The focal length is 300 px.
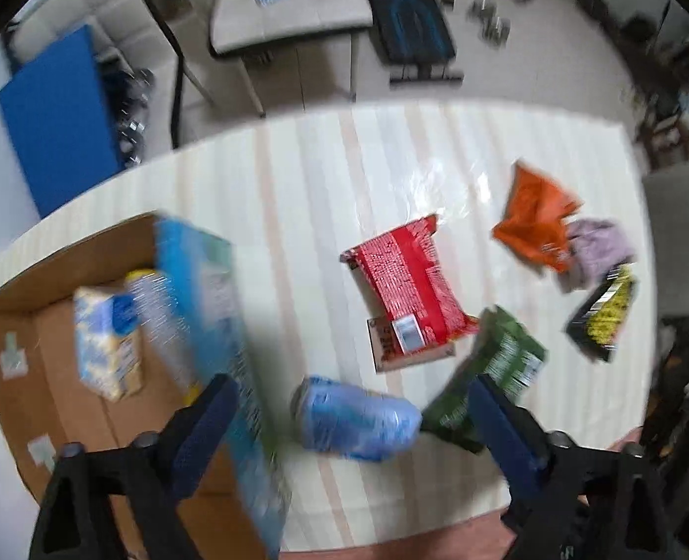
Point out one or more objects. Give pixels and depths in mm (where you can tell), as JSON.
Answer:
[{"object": "bench", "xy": [413, 18]}, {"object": "black-yellow packet", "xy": [604, 315], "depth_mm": 246}, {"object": "yellow-blue pack", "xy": [107, 339], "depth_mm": 201}, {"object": "red packet", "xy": [409, 290], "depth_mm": 232}, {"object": "pale blue soft pack", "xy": [357, 423], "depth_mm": 227}, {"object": "lilac cloth", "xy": [596, 250], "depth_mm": 225}]

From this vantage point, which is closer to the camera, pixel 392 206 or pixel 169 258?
pixel 169 258

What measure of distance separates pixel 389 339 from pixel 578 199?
27.1cm

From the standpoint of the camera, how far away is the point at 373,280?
233 mm

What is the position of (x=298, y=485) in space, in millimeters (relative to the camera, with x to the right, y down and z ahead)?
(-49, 215, 262)

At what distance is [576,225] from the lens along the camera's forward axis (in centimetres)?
25.5

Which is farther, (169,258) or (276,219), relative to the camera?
(276,219)

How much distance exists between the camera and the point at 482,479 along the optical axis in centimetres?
26.8

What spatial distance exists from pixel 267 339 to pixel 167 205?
16.3 cm

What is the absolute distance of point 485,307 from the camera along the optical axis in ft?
0.86

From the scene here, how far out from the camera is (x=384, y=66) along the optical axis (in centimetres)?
97.5

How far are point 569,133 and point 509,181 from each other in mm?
134

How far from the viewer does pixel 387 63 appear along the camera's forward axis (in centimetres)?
97.5

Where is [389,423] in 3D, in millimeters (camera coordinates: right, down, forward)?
(37, 118, 229)

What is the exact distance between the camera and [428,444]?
0.868 feet

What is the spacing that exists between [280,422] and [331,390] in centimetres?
6.8

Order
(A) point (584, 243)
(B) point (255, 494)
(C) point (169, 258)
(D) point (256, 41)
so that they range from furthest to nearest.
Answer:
(D) point (256, 41) → (A) point (584, 243) → (B) point (255, 494) → (C) point (169, 258)

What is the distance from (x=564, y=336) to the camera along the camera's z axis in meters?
0.27
